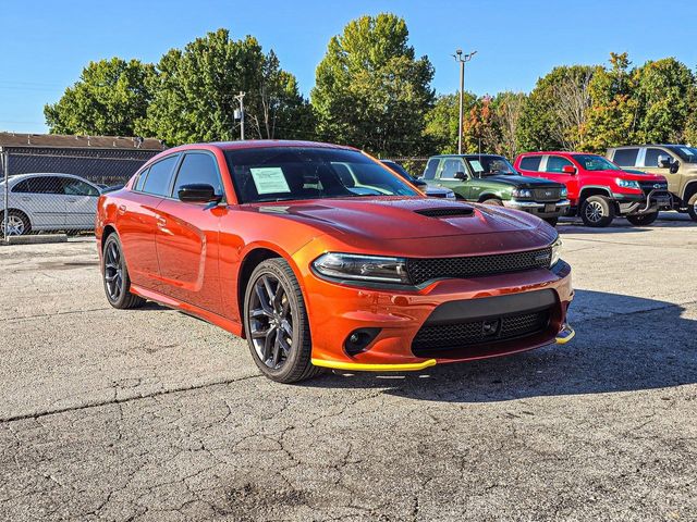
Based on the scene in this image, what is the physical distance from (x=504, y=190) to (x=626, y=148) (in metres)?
6.20

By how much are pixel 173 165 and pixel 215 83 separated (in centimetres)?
4775

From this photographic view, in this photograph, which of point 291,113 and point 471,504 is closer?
point 471,504

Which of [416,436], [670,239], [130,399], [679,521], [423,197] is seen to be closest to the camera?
[679,521]

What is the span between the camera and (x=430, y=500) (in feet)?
8.07

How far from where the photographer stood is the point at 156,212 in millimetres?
5273

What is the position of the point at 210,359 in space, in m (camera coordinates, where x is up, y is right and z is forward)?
(-0.67, -0.94, 4.48)

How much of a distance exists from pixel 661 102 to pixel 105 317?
43.7m

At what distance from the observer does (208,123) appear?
51062 mm

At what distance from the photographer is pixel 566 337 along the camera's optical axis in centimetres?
398

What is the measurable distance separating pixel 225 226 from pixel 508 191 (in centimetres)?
1057

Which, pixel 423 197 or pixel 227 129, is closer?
pixel 423 197

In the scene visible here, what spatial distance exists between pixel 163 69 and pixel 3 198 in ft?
144

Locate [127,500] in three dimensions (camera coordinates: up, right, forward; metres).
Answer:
(-0.91, -0.84, 2.50)

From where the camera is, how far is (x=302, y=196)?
4.57m

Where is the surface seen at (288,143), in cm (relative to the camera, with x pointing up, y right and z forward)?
(95, -49, 529)

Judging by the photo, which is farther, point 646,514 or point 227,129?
point 227,129

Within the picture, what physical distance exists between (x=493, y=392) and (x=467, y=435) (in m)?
0.67

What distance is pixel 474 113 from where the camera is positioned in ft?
217

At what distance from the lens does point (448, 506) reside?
241cm

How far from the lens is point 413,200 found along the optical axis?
4.60 meters

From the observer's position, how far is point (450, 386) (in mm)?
3791

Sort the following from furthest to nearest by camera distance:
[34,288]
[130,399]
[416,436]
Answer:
[34,288], [130,399], [416,436]
